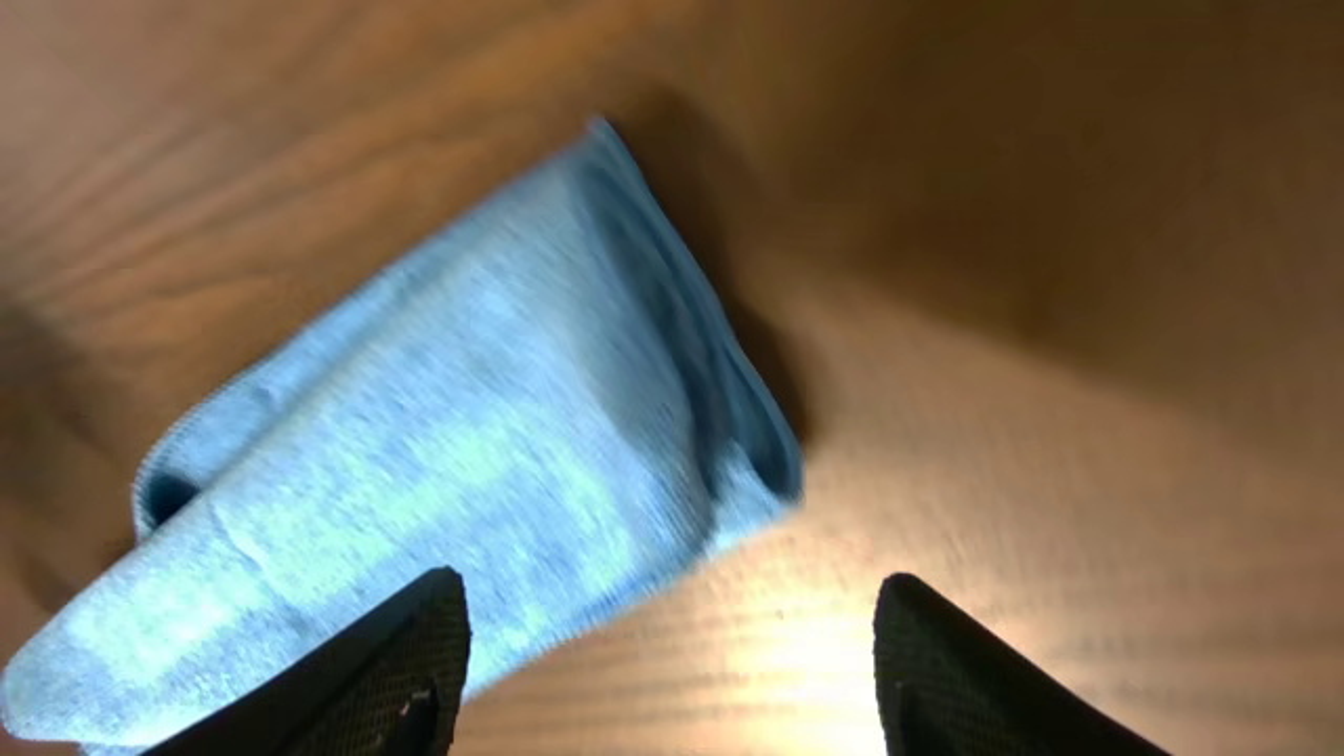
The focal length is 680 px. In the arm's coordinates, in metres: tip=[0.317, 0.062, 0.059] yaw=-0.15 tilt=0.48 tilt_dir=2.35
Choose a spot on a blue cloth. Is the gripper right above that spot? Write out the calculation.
Blue cloth: at (511, 427)
Spot straight below the gripper: (775, 495)
Error right in the image: about -0.059 m
Error up in the image: about 0.012 m
Image right, in the arm's axes = (cos(yaw), sin(yaw)) = (cos(-0.15), sin(-0.15)) = (0.989, -0.149)
Image up, in the arm's axes = (-sin(yaw), cos(yaw)) = (0.149, 0.989)
Move = error right * image right + error up * image up = -0.059 * (0.989, -0.149) + 0.012 * (0.149, 0.989) = (-0.057, 0.021) m
New position = tip + move = (0.317, 0.062) + (-0.057, 0.021) = (0.260, 0.083) m
Length of the move = sqrt((-0.057)^2 + 0.021^2) = 0.061 m
Lined up (within 0.02 m)? 0.061 >= 0.02, so no
